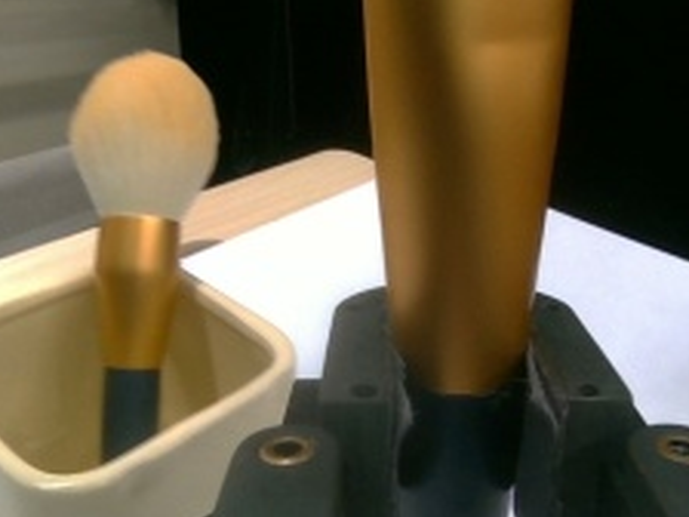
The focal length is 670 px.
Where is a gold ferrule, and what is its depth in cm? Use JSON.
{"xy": [469, 16], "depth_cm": 5.8}
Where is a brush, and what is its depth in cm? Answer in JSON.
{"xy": [143, 130], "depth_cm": 18.7}
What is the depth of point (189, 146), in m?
0.194
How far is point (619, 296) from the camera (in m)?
0.468
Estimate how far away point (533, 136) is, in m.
0.065
